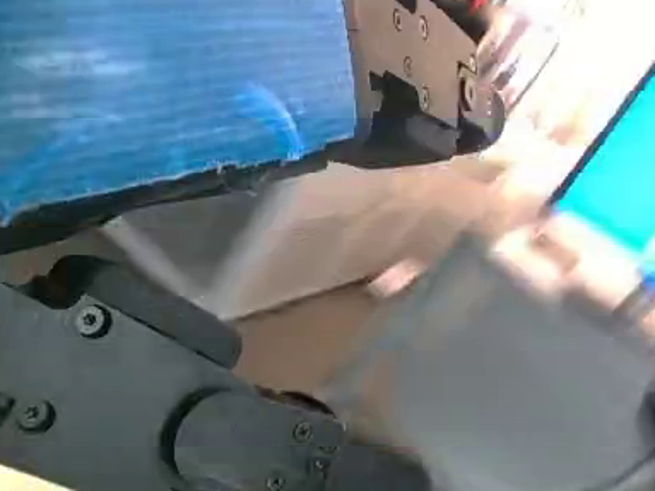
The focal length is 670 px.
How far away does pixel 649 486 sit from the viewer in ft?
3.36

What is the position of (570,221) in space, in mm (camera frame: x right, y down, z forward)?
(450, -44, 1221)

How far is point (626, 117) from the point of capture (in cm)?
116.7

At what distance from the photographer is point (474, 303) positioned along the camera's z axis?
1068 mm

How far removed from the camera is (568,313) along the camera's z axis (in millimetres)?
987

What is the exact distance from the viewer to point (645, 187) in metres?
1.16

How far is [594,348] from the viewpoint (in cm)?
97.0

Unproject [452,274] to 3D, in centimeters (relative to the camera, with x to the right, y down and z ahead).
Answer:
(20.5, 4.8, 108.9)

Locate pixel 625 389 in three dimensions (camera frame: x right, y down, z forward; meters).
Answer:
(0.438, 0.211, 0.948)

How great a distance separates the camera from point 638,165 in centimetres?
116.0

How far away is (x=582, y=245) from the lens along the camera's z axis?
1.21 meters

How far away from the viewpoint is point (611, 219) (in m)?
1.19
